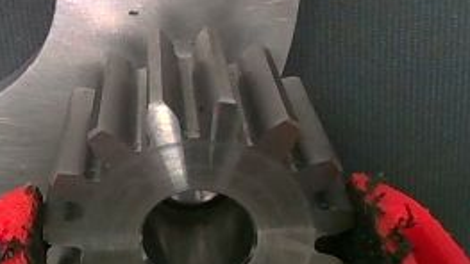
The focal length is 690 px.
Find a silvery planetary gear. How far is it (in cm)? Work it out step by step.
Location: (206, 250)
Endpoints: (54, 172), (351, 212)
Size in the image = sqrt((351 - 54)^2 + (212 - 172)^2) = 300 px
Real size ≈ 3.8 cm
Distance from the camera = focal length * real size / size in the image = 690 * 3.8 / 300 = 8.7 cm
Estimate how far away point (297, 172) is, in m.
0.086
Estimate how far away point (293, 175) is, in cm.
8.6
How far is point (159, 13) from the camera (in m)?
0.123
